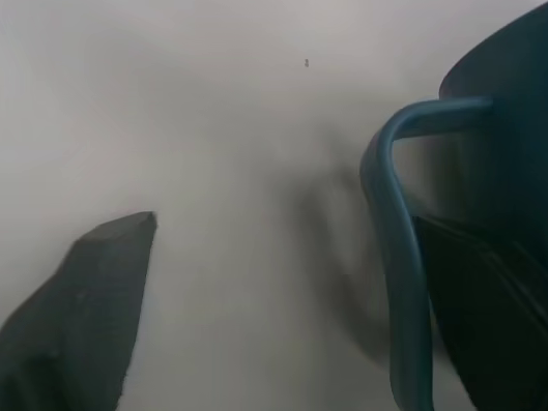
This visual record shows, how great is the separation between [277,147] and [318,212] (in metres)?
0.02

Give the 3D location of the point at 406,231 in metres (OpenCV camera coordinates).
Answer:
(0.025, 0.005, 0.079)

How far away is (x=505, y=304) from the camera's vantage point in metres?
0.07

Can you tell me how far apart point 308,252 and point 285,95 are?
0.04 meters

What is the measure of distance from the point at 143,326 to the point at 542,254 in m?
0.08

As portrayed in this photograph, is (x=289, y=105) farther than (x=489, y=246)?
Yes

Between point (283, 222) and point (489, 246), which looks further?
point (283, 222)

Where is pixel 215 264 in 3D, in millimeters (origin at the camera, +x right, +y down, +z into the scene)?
(-14, 14, 100)

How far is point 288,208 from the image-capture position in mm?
108

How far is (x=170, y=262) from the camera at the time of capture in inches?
3.86

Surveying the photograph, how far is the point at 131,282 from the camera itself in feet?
0.27

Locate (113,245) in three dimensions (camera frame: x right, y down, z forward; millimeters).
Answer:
(-30, 7, 74)

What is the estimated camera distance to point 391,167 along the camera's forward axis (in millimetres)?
82

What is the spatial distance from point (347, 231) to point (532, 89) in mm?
52

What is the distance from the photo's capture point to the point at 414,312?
77 mm

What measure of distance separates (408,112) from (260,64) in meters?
0.05

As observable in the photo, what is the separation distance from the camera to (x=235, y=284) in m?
0.10

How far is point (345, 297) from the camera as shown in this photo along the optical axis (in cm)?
10.5

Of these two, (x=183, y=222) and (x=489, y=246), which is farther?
(x=183, y=222)

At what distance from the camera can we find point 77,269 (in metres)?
0.07

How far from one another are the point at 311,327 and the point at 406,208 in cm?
4.0
